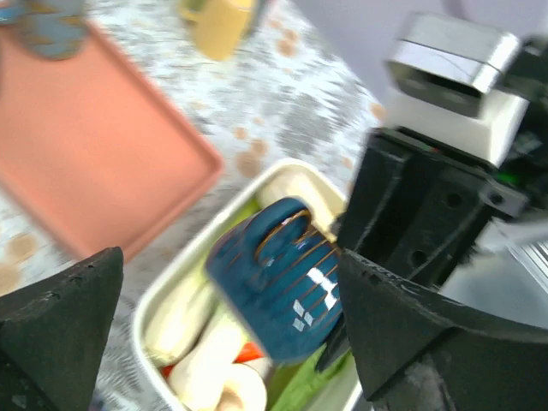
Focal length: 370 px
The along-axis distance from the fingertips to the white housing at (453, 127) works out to 0.061 metres.
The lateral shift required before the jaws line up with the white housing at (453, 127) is 0.108 metres right.
